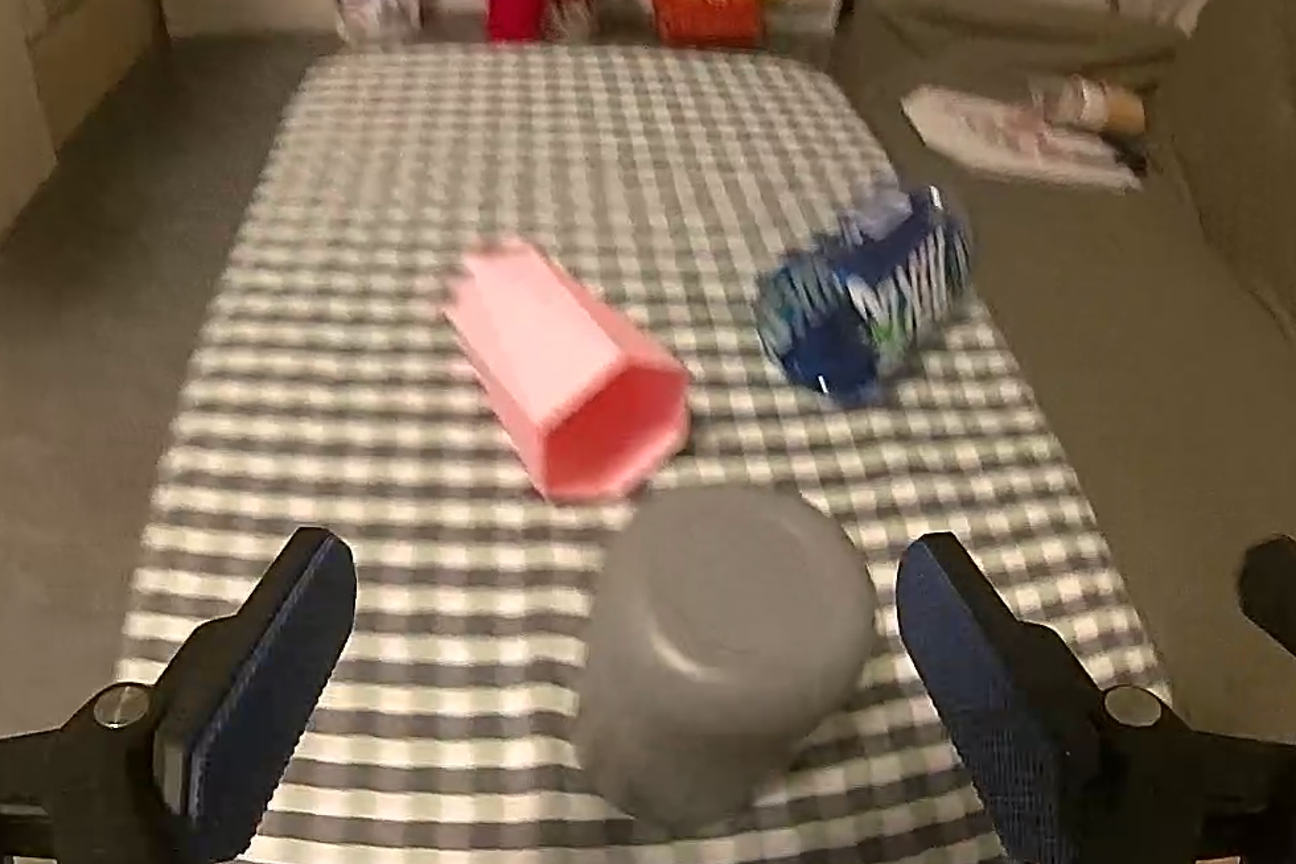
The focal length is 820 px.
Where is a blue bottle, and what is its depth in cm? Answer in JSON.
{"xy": [865, 305], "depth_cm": 31.8}
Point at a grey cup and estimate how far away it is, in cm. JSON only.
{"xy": [720, 662], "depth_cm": 16.3}
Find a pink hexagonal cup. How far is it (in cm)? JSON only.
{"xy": [567, 363], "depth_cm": 28.1}
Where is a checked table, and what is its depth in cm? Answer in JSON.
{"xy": [521, 160], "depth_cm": 48.3}
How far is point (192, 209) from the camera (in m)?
1.245
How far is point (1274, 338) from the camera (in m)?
0.789
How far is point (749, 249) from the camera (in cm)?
43.8
